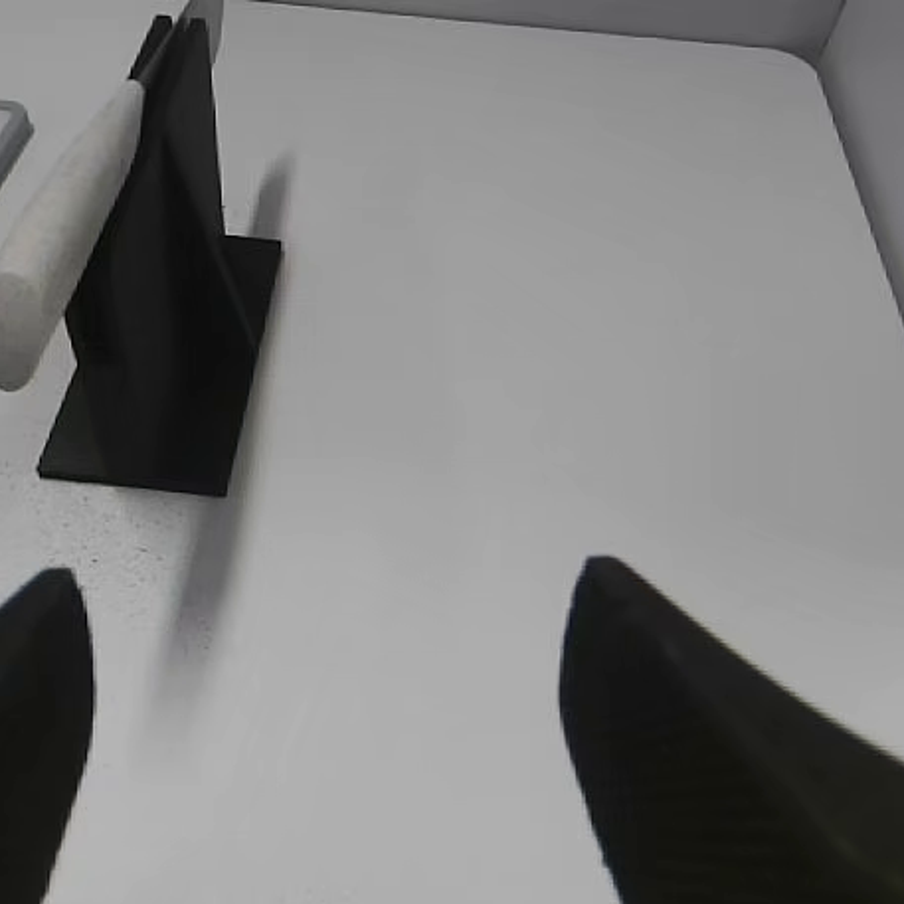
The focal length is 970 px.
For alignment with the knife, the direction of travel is left.
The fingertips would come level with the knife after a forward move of 7.1 inches.
